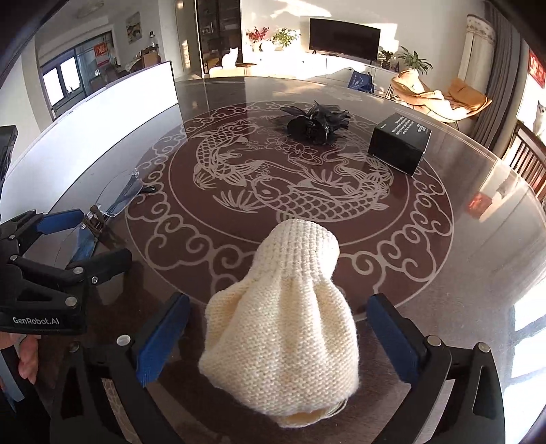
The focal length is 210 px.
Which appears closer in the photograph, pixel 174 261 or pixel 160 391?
pixel 160 391

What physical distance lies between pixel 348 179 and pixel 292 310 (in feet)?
0.479

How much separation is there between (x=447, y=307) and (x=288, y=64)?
3070mm

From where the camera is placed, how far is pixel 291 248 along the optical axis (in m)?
0.101

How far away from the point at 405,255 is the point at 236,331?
129 millimetres

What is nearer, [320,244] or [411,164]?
[320,244]

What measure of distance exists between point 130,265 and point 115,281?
0.064 feet

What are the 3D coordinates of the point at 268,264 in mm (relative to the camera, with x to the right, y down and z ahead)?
(-4, 14, 94)

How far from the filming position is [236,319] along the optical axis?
7.2 centimetres

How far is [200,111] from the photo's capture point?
0.980 feet

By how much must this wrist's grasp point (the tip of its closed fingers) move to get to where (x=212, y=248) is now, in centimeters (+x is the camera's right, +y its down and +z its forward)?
(-4.5, -2.7, 1.1)

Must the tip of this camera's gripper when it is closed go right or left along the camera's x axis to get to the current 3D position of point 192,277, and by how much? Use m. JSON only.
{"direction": "left", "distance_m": 0.056}

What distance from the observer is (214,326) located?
0.074 meters

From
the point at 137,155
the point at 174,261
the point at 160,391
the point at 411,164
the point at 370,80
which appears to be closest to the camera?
the point at 160,391

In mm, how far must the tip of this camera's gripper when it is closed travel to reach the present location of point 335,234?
58

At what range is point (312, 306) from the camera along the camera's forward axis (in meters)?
0.076

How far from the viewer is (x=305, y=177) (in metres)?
0.182

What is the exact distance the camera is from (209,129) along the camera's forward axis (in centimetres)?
24.8

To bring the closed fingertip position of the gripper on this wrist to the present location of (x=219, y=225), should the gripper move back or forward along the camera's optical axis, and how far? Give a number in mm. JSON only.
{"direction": "forward", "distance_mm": 22}

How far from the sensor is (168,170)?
197 mm

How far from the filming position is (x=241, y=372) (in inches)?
2.21

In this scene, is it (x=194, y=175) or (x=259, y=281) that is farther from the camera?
(x=194, y=175)

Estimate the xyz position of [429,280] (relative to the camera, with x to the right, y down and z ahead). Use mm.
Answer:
(111, 33, 121)

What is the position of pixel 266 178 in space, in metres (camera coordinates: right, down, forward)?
(-0.009, -0.050, 0.182)

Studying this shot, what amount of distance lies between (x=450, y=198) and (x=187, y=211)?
26.9 centimetres

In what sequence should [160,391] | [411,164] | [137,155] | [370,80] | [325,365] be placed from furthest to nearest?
[370,80]
[137,155]
[411,164]
[160,391]
[325,365]

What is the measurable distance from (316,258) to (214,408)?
0.098 meters
